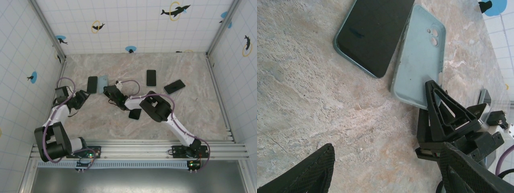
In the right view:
**Which is closer to the manipulator's fingertips, the case near x=419, y=60 or the phone near x=373, y=34?
[A] the phone
[B] the case**
[A]

